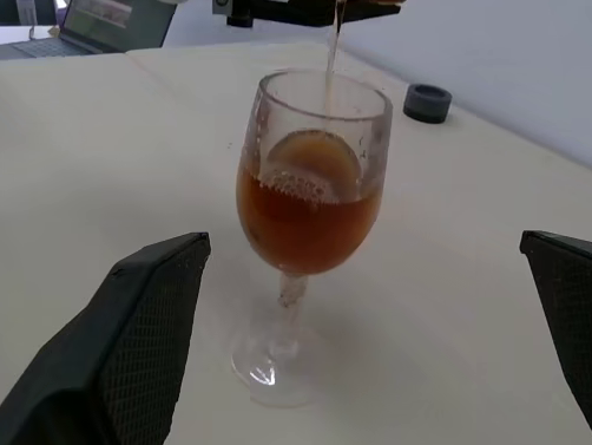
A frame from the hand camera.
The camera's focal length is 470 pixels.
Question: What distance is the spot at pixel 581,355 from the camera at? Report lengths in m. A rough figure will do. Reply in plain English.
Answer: The distance between the lens and the spot at pixel 581,355 is 0.08 metres.

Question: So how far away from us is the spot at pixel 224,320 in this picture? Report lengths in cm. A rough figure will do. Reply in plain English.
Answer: From the lens, the spot at pixel 224,320 is about 30 centimetres away.

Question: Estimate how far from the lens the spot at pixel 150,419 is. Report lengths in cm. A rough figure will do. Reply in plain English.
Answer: The spot at pixel 150,419 appears at a camera distance of 7 centimetres.

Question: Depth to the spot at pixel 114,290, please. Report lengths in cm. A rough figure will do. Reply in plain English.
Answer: The spot at pixel 114,290 appears at a camera distance of 7 centimetres.

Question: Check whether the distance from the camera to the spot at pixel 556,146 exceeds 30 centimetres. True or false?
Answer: true

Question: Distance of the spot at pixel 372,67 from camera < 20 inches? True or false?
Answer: false

